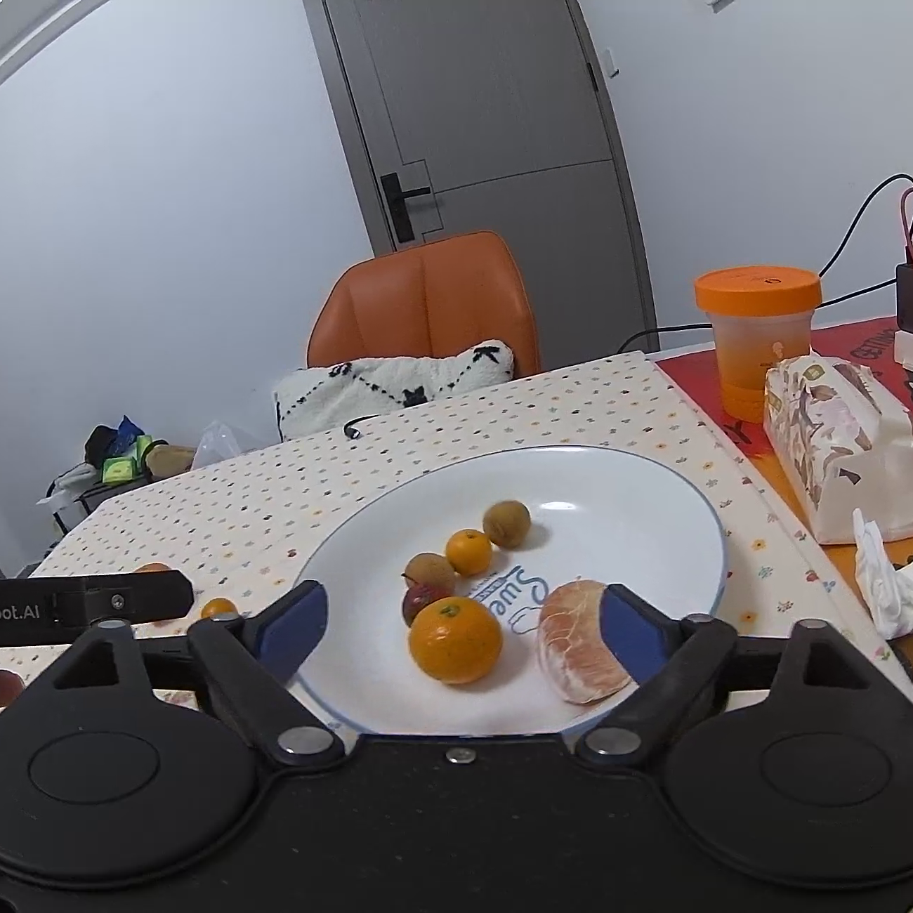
Would a stick that only spans the distance from the camera to the brown round fruit at <506, 521> be long enough to touch the peeled pomelo segment from the camera?
Answer:
Yes.
Assuming the peeled pomelo segment and the brown round fruit at <506, 521> were identical in real size, which would cover more pixels, the brown round fruit at <506, 521> or the peeled pomelo segment?
Answer:
The peeled pomelo segment.
